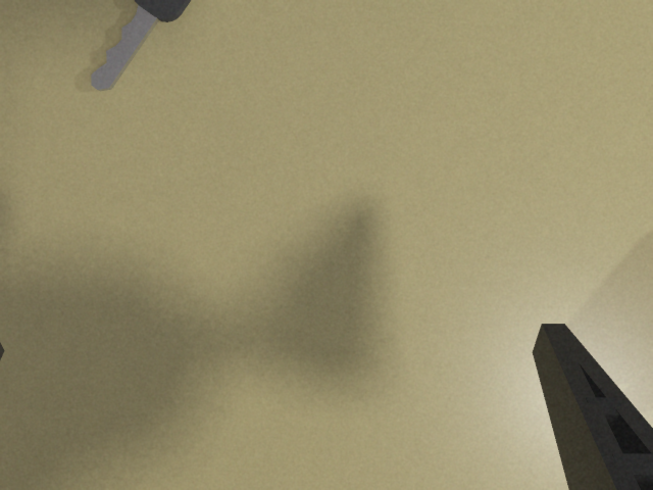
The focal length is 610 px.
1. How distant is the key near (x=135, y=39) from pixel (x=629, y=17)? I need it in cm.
~16.6 cm
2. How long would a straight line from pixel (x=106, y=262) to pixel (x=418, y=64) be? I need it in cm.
Just about 12.9 cm.
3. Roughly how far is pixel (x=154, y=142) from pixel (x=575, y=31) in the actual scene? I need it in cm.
It's about 14.7 cm.
